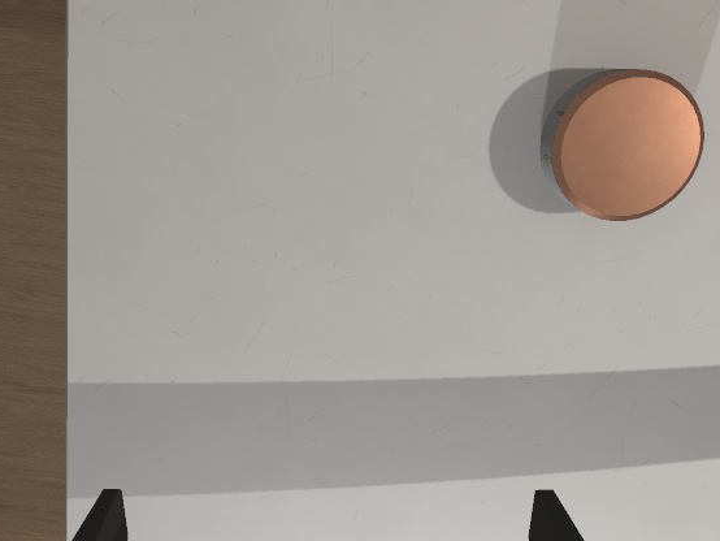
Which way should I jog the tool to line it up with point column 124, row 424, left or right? Left
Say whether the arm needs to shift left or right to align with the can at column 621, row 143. Right
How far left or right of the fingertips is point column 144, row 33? 11.0 centimetres to the left
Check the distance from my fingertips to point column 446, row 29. 34.9 centimetres
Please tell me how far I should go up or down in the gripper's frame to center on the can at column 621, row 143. 1.9 centimetres up
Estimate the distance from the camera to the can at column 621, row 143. 39.1 centimetres
